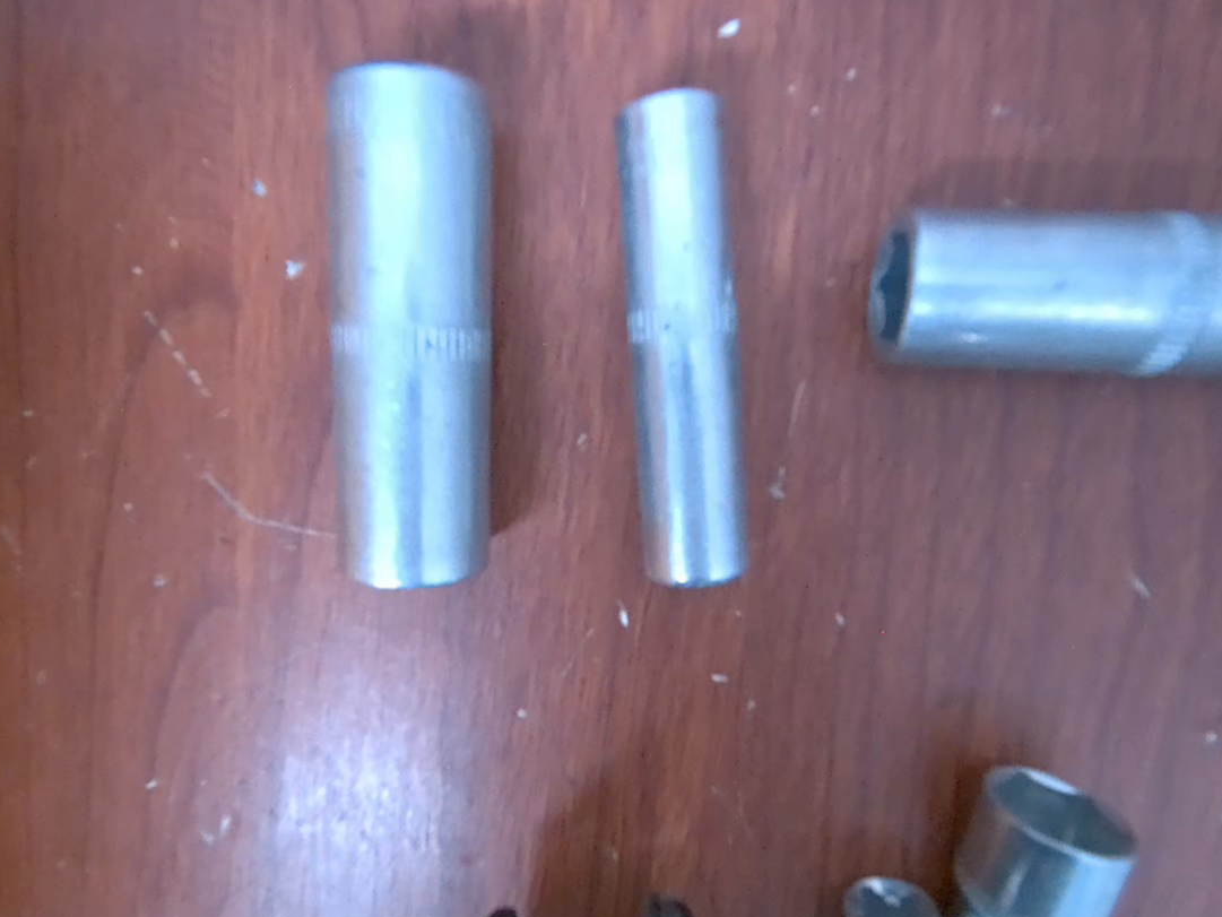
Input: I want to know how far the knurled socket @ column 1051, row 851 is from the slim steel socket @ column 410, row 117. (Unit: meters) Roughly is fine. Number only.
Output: 0.10
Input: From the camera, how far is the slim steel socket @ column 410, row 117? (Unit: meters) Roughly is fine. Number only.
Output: 0.07
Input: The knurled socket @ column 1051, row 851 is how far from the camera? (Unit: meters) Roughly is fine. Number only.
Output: 0.08
